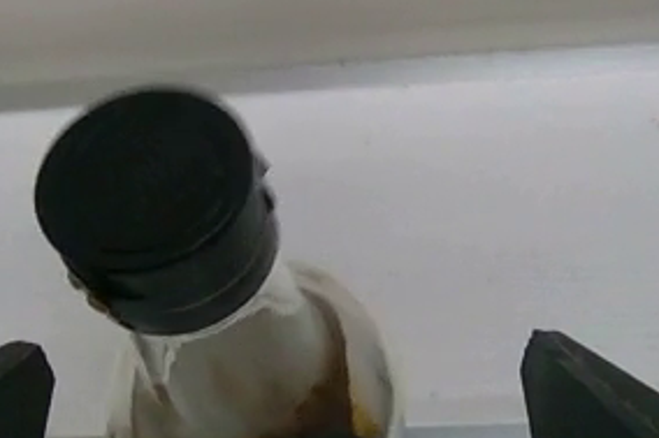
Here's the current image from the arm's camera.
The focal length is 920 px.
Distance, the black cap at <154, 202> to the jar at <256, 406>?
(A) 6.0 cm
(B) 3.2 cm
A
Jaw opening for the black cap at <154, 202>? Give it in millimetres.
29 mm
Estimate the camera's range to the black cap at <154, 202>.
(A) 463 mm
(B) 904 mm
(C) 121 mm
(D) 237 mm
C
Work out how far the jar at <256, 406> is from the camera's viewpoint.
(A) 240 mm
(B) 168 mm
B
